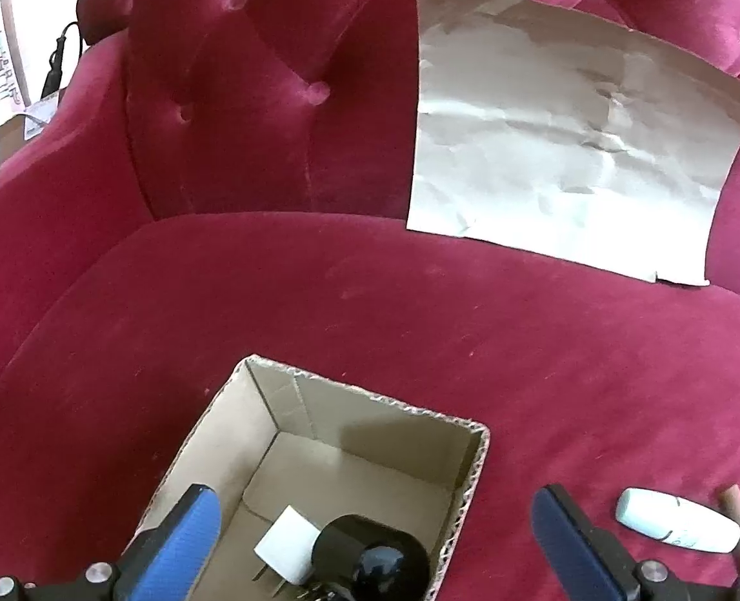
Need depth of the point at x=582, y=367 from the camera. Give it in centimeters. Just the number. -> 24.4
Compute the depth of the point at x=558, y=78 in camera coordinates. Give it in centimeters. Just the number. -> 27.1
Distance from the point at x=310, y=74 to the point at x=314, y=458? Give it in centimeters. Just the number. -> 36.9
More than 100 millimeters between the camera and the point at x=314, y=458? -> Yes.
